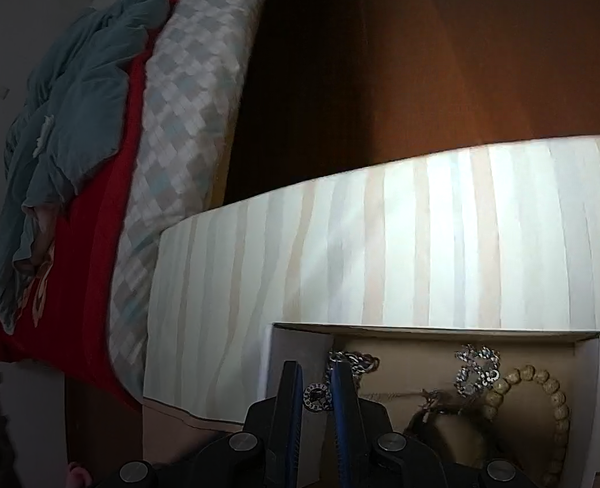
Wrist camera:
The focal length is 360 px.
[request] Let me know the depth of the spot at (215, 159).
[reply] The camera is 19.7 inches from the spot at (215, 159).
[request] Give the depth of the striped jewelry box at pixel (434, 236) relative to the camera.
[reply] The striped jewelry box at pixel (434, 236) sits about 9.2 inches away.
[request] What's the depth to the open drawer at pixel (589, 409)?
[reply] 4.2 inches, roughly.
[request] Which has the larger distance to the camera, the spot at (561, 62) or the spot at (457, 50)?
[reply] The spot at (457, 50) is deeper.
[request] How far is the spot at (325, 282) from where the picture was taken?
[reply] I'd estimate 10.6 inches.
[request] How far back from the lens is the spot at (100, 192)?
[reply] 19.9 inches from the camera.
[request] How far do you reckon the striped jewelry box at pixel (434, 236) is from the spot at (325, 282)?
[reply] It's about 3.5 inches.
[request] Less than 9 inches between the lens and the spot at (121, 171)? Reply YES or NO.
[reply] NO
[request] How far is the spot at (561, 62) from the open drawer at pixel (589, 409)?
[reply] 34.2 inches or so.
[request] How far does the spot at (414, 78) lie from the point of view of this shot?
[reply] Roughly 32.8 inches from the viewpoint.
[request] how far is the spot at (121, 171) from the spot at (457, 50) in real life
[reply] Straight line: 33.2 inches.
